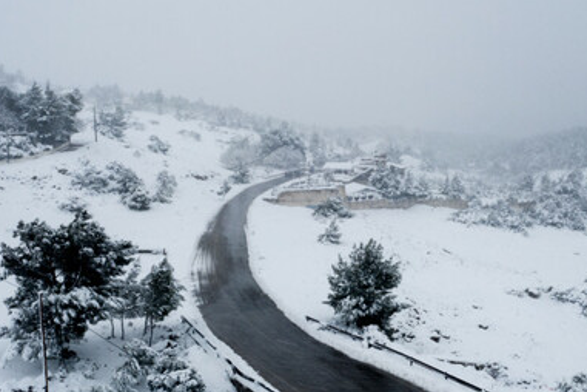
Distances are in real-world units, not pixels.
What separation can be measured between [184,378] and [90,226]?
1000 centimetres

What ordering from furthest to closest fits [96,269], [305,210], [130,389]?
1. [305,210]
2. [96,269]
3. [130,389]

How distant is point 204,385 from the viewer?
22006mm

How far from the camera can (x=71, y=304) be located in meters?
24.7

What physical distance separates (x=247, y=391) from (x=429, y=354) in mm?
11257

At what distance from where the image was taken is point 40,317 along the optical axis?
74.6 ft

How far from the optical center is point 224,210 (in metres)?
62.4

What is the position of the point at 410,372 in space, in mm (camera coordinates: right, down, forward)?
(5576, 8370, 22169)

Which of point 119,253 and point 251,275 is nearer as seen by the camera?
point 119,253

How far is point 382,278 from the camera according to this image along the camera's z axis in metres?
28.0

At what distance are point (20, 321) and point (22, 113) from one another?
5678 cm

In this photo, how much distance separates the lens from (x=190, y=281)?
37512 mm

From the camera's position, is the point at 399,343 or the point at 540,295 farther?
the point at 540,295

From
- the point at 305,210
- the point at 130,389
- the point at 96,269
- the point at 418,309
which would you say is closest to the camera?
the point at 130,389

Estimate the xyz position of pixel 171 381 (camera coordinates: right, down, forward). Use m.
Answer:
(-5.30, 8.18, 21.47)

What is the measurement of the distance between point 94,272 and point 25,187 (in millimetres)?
33410

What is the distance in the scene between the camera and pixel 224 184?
250ft

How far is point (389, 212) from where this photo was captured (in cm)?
7232

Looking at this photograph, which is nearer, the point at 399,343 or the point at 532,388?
the point at 532,388

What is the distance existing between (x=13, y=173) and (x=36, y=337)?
123 feet

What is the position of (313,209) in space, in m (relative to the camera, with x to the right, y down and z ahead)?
(2.92, 1.85, 66.61)

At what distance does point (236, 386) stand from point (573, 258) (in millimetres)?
46094

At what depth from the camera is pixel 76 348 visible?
27.9m
